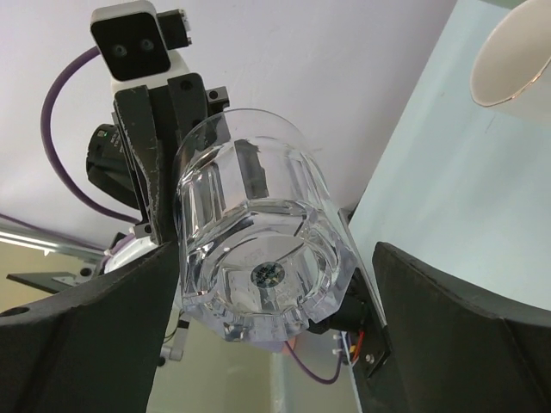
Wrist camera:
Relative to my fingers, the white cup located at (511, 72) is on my right.
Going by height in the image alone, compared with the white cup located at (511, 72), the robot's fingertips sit lower.
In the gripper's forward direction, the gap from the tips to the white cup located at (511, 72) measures 18.0 centimeters.
